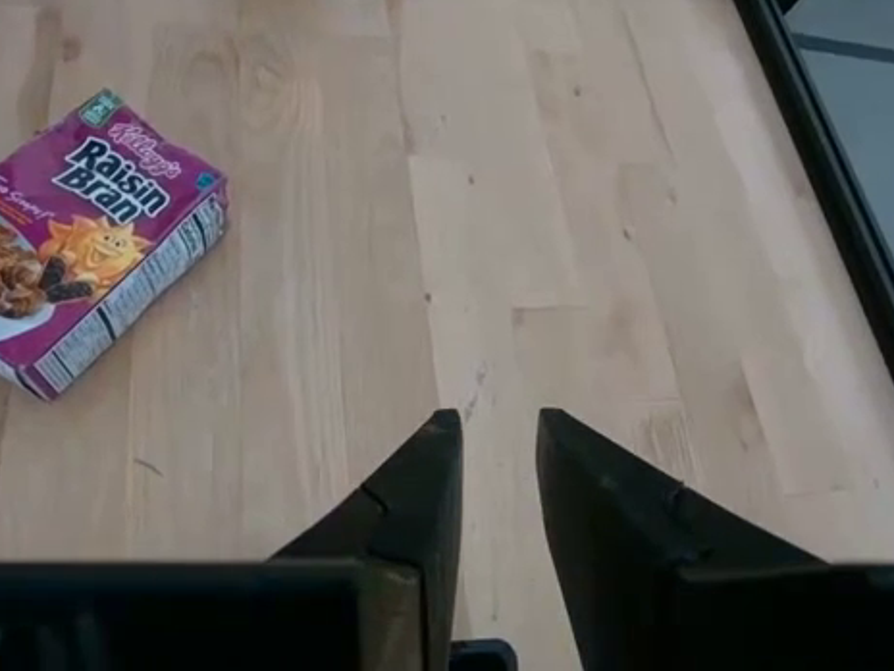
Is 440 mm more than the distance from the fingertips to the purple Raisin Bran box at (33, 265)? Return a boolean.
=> True
